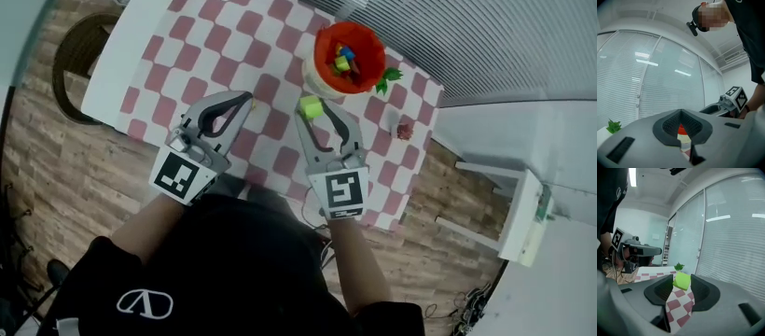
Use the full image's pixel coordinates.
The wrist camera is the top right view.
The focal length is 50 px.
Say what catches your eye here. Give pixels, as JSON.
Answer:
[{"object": "red container", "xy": [682, 129]}]

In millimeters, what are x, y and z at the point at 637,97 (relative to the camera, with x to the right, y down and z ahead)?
(-471, 147, 418)

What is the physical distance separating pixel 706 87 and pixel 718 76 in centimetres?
128.4

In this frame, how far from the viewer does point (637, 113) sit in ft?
1.212

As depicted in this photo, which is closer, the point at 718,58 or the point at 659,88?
the point at 659,88

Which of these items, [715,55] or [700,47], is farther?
[715,55]

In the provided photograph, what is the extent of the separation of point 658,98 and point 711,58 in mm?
2789

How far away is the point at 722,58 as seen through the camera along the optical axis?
2.323 metres

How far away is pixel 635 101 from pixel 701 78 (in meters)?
1.234

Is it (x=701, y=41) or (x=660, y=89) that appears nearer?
(x=660, y=89)

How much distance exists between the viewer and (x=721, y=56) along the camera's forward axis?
2.210 m

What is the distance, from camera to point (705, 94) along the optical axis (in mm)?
1074

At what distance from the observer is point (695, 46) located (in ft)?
4.811

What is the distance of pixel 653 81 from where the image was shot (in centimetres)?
56.5

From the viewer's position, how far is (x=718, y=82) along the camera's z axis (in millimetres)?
1732

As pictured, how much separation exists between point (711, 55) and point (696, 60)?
1937 mm

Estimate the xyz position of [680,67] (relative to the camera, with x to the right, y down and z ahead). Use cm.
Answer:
(-0.2, -28.9, 85.5)

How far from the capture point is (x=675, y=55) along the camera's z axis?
0.865m
